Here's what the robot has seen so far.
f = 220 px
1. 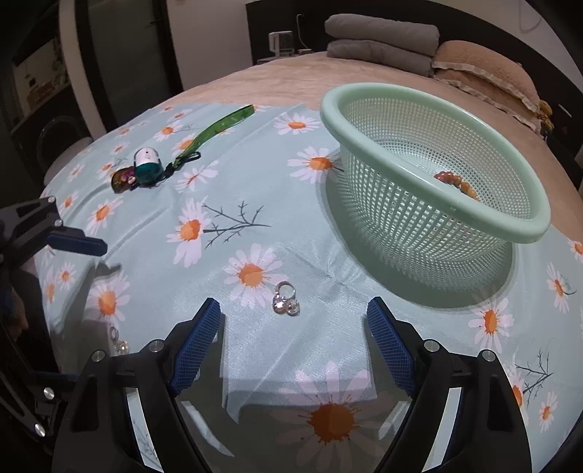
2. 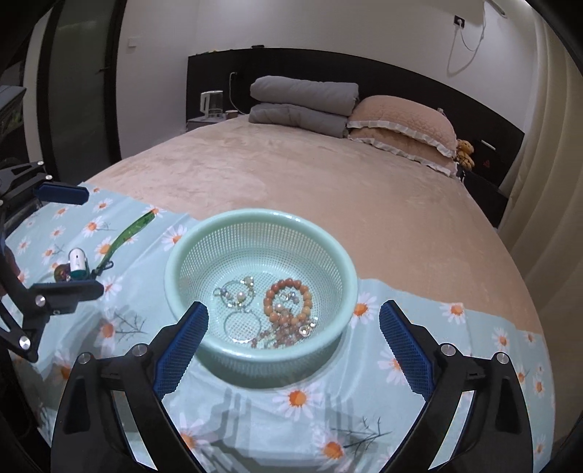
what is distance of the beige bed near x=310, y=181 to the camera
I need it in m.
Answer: 0.585
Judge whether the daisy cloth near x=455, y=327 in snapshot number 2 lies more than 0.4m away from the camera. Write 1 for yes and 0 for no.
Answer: 0
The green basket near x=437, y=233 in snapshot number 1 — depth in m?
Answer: 0.107
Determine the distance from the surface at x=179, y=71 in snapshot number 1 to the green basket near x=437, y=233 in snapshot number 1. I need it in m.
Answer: 1.971
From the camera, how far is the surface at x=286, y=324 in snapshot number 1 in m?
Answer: 0.126
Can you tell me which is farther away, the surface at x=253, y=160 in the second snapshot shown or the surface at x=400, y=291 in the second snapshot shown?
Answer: surface at x=253, y=160 in the second snapshot shown
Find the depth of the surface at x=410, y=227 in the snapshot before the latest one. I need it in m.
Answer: 0.120
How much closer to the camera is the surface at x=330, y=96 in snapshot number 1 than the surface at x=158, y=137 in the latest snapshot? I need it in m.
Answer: 1.550
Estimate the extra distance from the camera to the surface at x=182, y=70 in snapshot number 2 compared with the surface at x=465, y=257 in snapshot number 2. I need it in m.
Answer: 1.105
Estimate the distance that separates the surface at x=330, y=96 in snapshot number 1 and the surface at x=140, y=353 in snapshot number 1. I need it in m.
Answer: 0.194
